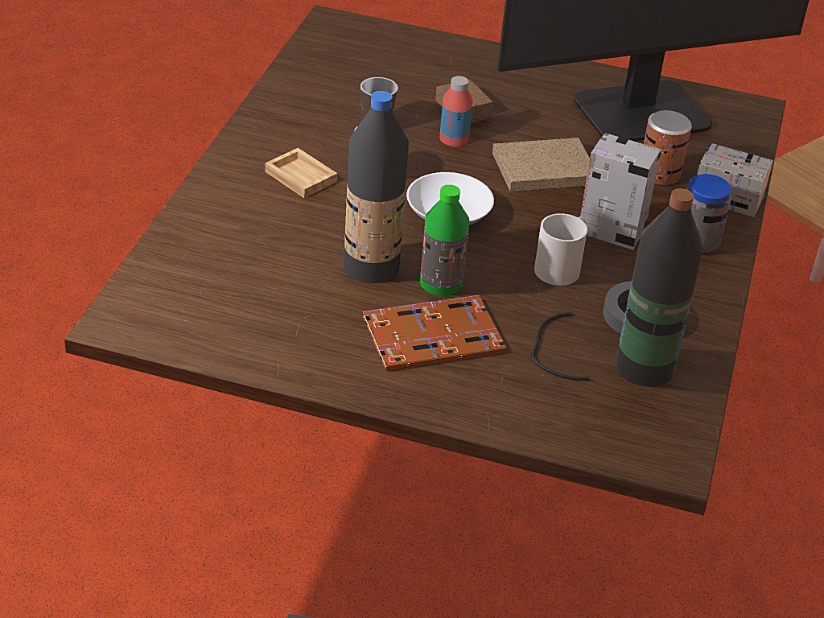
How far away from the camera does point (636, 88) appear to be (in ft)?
8.980

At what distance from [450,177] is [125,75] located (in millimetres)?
2094

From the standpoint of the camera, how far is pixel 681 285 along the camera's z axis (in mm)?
2070

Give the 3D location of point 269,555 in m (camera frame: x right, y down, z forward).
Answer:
(-0.285, 0.492, 2.996)

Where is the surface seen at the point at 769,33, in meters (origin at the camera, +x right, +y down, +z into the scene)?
(0.654, -0.504, 2.746)

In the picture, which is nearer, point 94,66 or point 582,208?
point 582,208

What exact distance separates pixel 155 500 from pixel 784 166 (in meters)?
1.564

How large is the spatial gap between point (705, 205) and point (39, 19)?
2805 millimetres

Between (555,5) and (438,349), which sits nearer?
(438,349)

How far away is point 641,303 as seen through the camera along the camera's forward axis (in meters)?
2.106

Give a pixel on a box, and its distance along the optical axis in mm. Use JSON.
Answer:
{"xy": [542, 163], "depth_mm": 2582}

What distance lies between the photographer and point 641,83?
8.967ft

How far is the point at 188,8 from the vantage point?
4688 mm

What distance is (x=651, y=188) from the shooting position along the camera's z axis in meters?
2.418

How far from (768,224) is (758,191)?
153.0cm

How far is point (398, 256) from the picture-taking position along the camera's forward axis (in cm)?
233.3

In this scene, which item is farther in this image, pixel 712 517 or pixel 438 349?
pixel 712 517

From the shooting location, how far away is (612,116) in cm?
273.7
